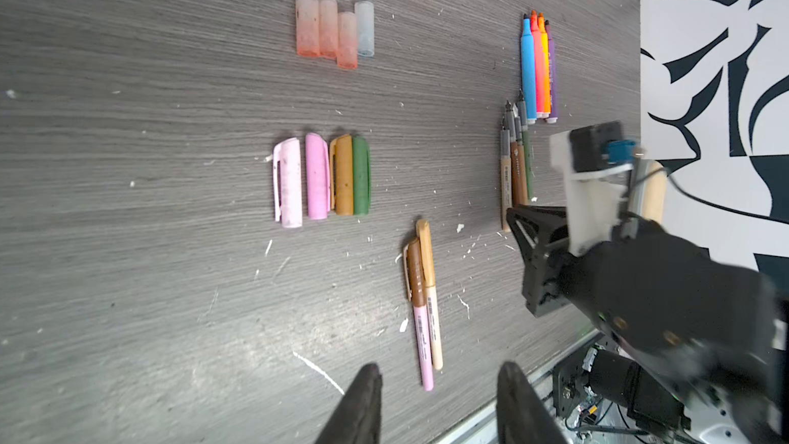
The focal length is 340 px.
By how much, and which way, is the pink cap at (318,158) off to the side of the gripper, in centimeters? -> For the pink cap at (318,158): 8.3cm to the left.
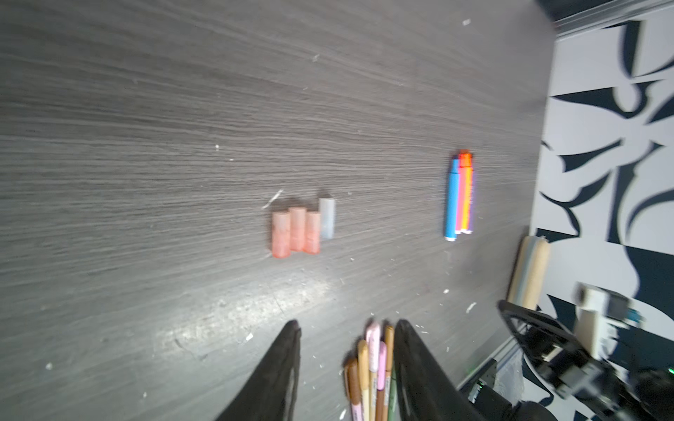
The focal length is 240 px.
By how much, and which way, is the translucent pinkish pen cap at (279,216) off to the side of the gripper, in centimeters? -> For the translucent pinkish pen cap at (279,216): 5.4cm to the left.
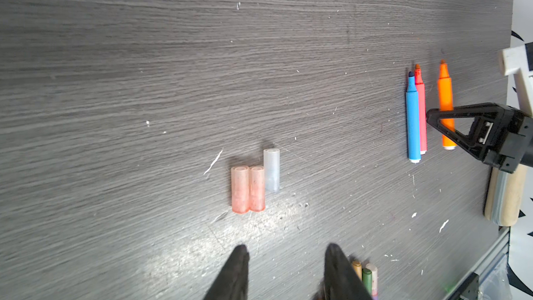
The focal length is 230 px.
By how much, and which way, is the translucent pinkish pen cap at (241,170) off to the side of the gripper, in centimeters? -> For the translucent pinkish pen cap at (241,170): 3.5cm to the left.
